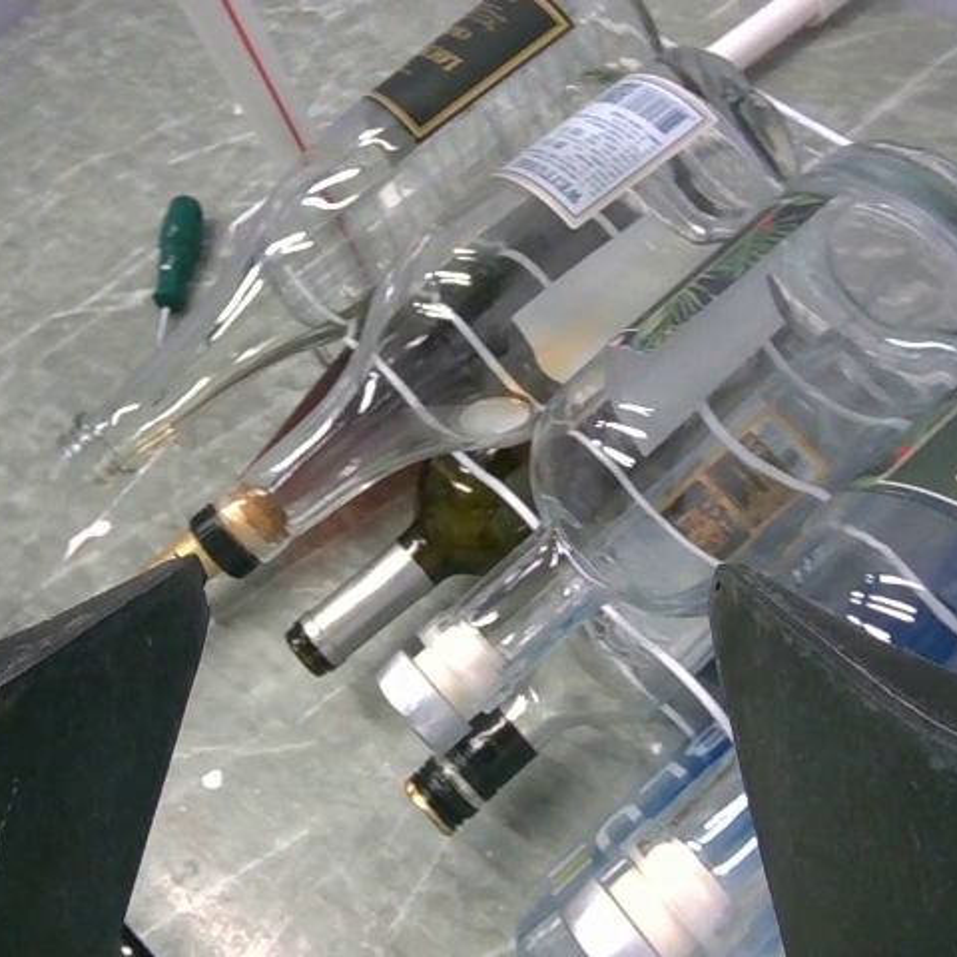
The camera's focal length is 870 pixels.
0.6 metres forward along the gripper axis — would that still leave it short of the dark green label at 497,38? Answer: nope
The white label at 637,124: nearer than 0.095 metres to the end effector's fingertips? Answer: nope
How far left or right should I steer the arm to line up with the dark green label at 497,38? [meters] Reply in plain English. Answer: Just about 0.009 metres right.
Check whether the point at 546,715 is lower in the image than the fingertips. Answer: Yep.
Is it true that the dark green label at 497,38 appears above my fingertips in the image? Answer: Yep.
